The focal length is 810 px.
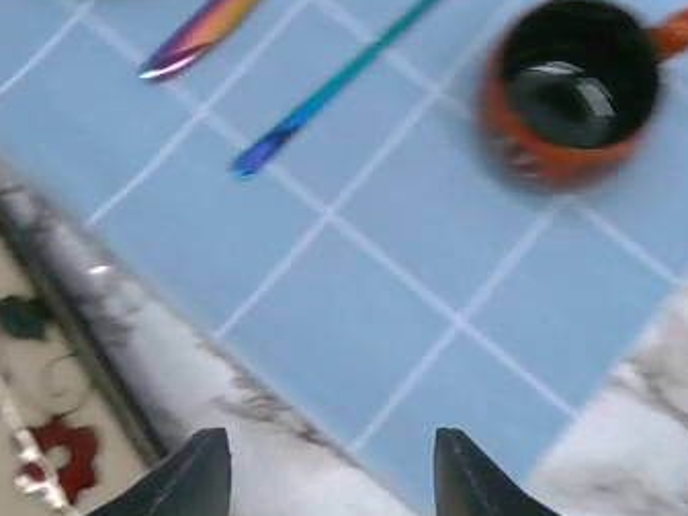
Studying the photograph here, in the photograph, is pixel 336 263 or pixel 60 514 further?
pixel 336 263

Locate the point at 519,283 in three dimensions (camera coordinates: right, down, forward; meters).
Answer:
(0.085, 0.013, 0.388)

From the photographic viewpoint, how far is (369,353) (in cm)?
37.9

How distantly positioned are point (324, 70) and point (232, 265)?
109mm

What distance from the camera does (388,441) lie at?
0.37 m

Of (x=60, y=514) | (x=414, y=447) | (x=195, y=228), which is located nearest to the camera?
(x=60, y=514)

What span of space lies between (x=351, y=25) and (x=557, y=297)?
0.562 feet

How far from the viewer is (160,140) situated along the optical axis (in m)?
0.41

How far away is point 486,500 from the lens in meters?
0.10

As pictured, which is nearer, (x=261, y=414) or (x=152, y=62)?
(x=261, y=414)

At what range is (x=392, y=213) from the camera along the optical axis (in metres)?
0.40

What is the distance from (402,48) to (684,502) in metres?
0.26

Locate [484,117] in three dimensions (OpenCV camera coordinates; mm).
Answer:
(64, -63, 371)

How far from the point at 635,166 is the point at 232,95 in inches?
8.00

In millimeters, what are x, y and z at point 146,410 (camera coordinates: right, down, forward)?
(-93, 72, 376)

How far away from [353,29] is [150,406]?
21.2cm

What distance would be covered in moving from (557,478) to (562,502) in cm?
1.2

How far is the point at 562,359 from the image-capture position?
0.38 metres

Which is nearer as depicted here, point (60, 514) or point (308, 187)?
point (60, 514)

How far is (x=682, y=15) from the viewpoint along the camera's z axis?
358mm

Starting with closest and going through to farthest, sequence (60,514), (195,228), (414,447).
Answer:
(60,514) → (414,447) → (195,228)

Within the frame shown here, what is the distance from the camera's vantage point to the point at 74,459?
0.31 meters

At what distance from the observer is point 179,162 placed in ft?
1.32
